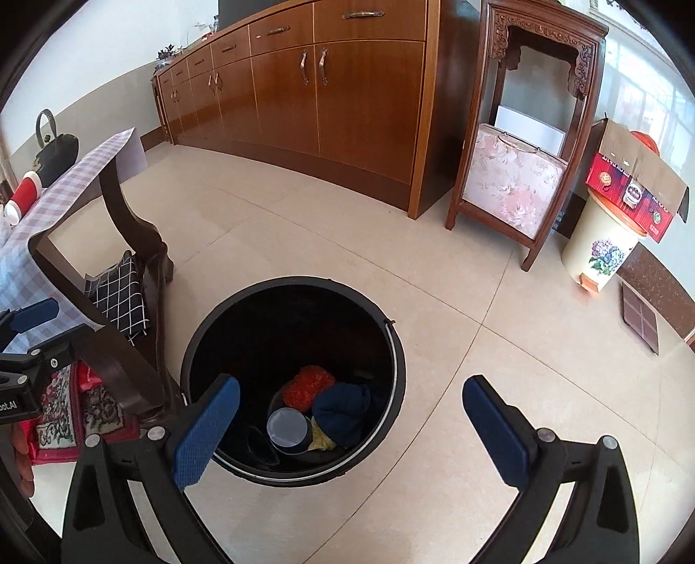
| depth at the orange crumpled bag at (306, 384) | 44.1 cm |
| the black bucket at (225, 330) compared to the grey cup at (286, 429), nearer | The black bucket |
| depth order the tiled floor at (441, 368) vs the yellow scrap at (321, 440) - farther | The tiled floor |
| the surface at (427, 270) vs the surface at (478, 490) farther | The surface at (427, 270) |
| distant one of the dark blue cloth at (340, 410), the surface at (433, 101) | The surface at (433, 101) |
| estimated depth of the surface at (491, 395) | 8.5 cm |
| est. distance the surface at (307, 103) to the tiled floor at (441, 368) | 92.7 cm |
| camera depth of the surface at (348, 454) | 20.3 cm |
